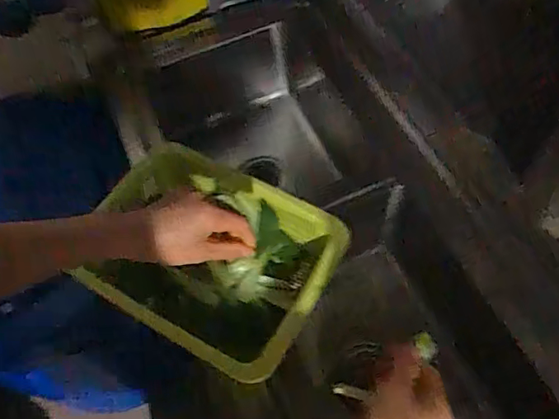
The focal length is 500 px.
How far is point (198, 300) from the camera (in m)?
0.614
